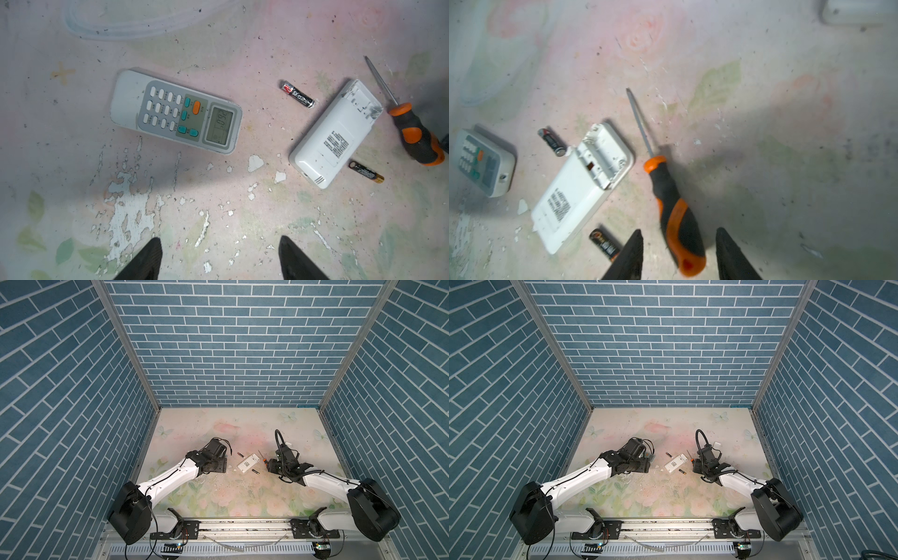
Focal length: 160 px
Relative to the jaws and in their own frame, the white remote at <335, 135> is 13.8 centimeters right, 2.3 centimeters up and 10.9 centimeters forward.
The distance separating the gold-ended battery at <366, 171> from the fingertips is 21.3 centimeters.
